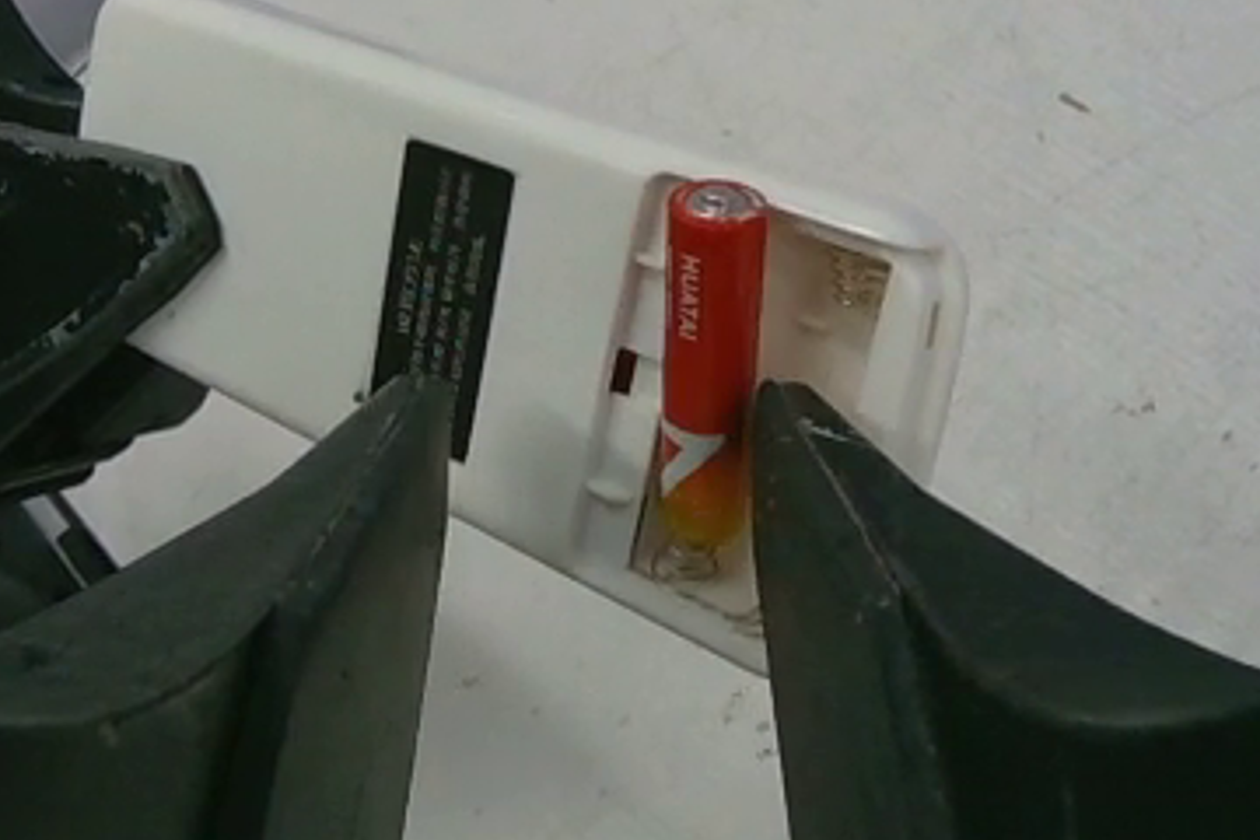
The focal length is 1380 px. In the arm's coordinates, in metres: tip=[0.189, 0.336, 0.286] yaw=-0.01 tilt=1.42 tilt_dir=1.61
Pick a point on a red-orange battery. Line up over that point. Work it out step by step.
Red-orange battery: pixel (719, 218)
Spot straight below the gripper: (624, 445)
Offset right in the picture ≈ 0.018 m
Offset up in the picture ≈ 0.013 m
Picture right, in the arm's axes = (cos(yaw), sin(yaw)) = (cos(-0.01), sin(-0.01)) = (1.000, -0.010)
Picture up, in the arm's axes = (-sin(yaw), cos(yaw)) = (0.010, 1.000)
Move = offset right × picture right + offset up × picture up = 0.018 × (1.000, -0.010) + 0.013 × (0.010, 1.000) = (0.018, 0.013) m
New position = tip + move = (0.189, 0.336) + (0.018, 0.013) = (0.207, 0.349) m
Distance to move = √(0.018² + 0.013²) = 0.022 m
Lined up before moving (within 0.02 m)? 0.022 ≥ 0.02, so no
